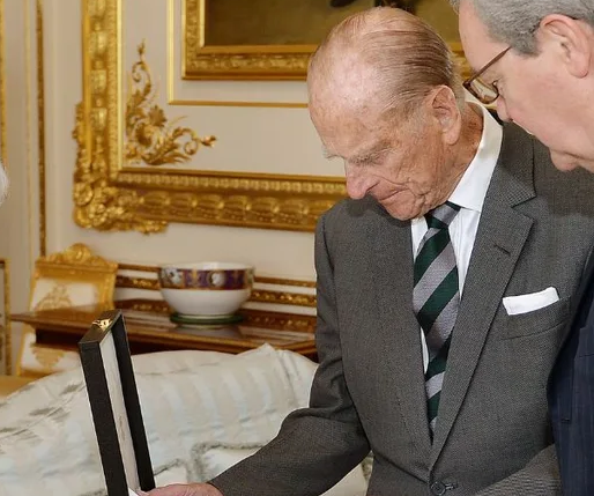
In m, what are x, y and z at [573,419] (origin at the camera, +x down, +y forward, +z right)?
(0.17, 1.28, 0.27)

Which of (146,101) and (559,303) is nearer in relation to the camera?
(559,303)

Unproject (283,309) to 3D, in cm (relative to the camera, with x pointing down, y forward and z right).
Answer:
(25, 537, -5)

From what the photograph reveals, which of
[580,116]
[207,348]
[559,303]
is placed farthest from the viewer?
[207,348]

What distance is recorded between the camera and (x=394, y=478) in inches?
80.7

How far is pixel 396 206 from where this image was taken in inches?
78.0

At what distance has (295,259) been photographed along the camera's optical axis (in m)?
5.37

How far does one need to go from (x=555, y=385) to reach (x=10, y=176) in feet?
16.6

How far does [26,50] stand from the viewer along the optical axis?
6164 mm

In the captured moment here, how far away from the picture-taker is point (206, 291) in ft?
16.9

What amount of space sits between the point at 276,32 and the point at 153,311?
1.28m

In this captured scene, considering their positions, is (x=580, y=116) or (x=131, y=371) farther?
(x=131, y=371)

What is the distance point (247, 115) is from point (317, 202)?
517 millimetres

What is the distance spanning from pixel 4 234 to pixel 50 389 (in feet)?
9.64

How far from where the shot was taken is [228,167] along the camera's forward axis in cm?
554

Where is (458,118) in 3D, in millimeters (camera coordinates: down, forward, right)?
(-191, 1969, 239)

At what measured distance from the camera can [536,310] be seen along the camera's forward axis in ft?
6.22

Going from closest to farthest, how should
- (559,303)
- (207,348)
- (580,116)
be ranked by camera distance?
(580,116), (559,303), (207,348)

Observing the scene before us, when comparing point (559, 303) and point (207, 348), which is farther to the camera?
point (207, 348)

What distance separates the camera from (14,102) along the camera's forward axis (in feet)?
20.4

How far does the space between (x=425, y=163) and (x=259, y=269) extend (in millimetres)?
3557

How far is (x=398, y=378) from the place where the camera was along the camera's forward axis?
6.53ft

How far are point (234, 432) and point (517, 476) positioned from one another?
6.51 ft
